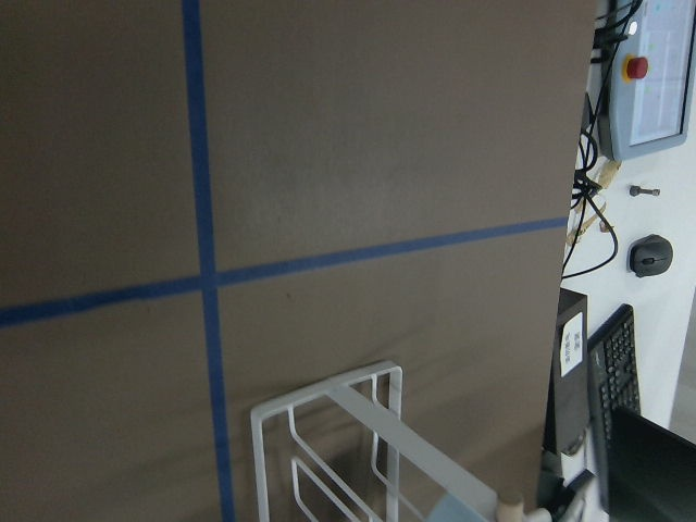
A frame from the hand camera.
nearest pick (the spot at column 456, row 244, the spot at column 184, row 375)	the spot at column 184, row 375
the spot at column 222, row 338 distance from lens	33.0 centimeters
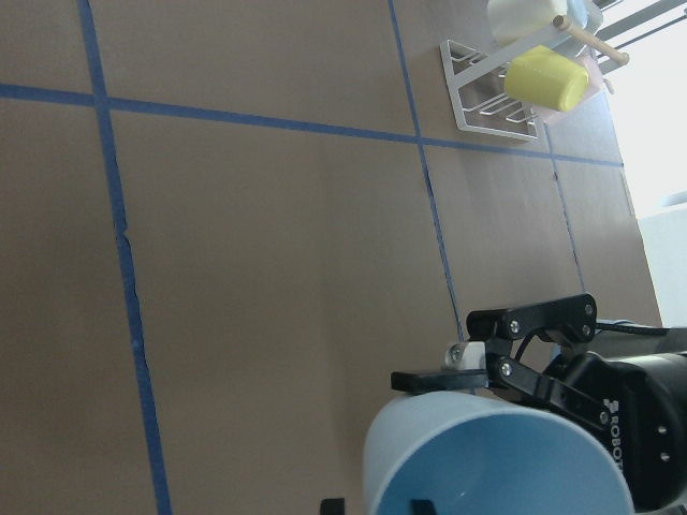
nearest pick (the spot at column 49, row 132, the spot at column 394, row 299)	the spot at column 49, row 132
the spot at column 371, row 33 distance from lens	62.4 centimeters
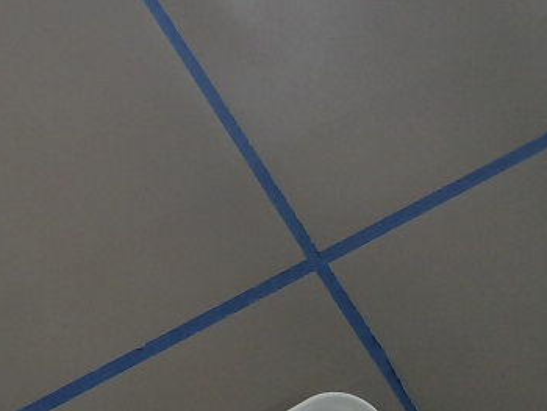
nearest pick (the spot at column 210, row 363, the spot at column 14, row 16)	the spot at column 210, row 363
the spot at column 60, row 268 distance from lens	48.5 centimeters
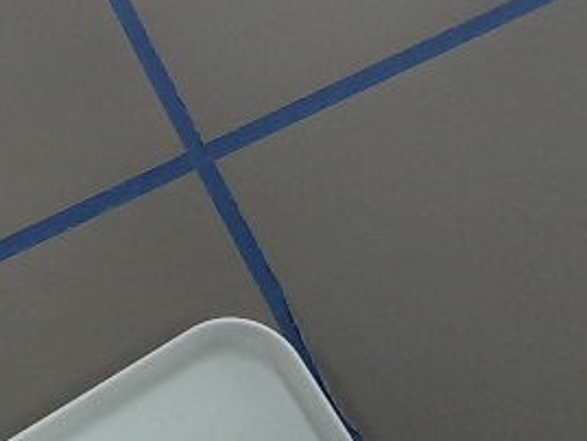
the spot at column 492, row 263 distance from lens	48.9 centimeters
